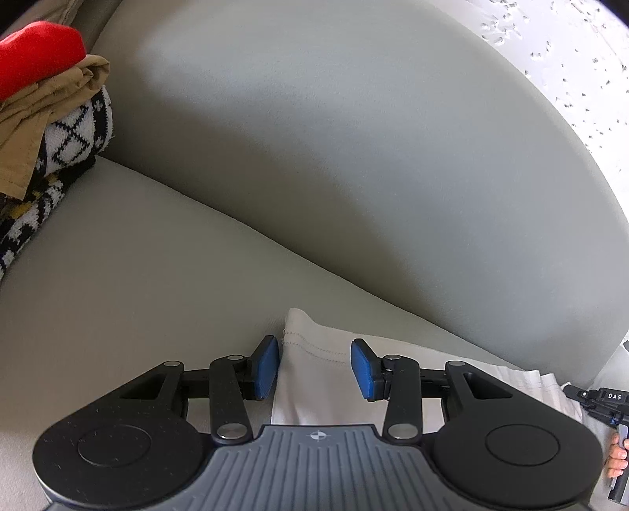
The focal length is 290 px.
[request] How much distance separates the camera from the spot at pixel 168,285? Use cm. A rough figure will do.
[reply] about 15 cm
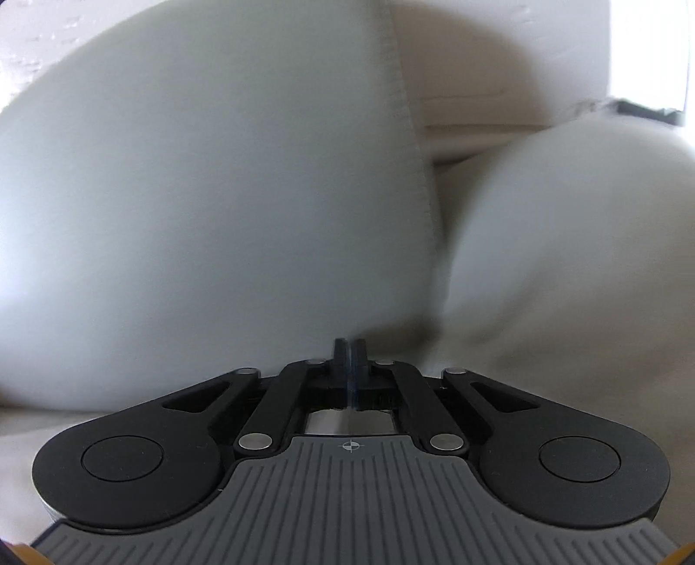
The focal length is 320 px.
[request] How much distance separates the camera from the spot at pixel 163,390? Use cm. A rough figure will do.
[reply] about 17 cm
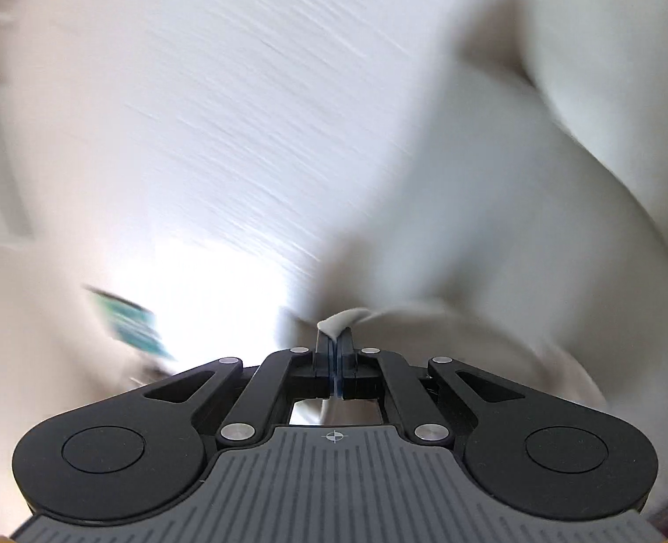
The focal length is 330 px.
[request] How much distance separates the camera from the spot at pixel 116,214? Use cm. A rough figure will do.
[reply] about 98 cm
